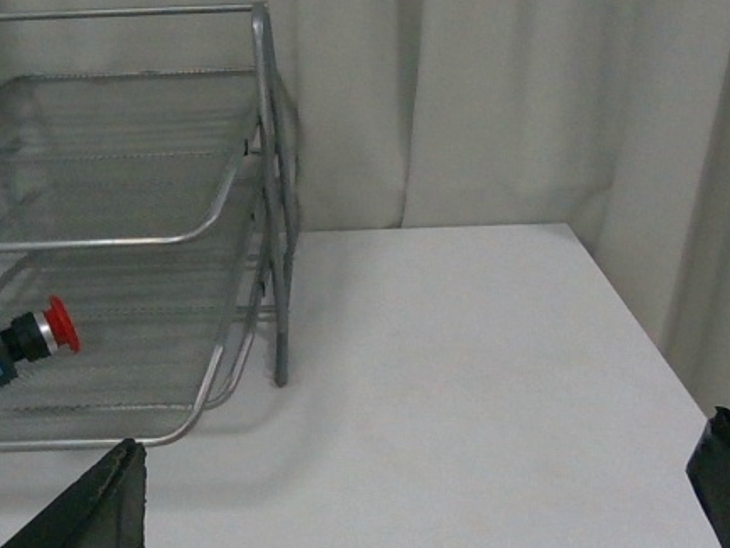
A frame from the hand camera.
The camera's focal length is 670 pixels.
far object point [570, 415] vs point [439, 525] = Point [570, 415]
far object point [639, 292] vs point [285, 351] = Point [639, 292]
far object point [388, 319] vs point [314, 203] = Point [314, 203]
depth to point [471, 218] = 0.76 m
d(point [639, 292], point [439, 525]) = 0.43 m
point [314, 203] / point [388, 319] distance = 0.18 m
